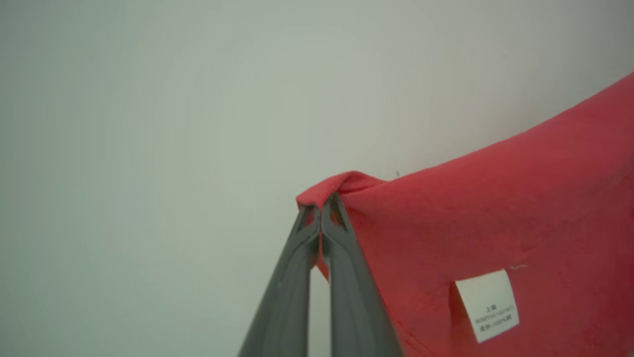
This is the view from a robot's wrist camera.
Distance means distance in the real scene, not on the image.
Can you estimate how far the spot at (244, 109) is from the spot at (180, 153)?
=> 111 mm.
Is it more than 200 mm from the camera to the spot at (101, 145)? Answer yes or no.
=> Yes.
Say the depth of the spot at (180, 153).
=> 340 mm.
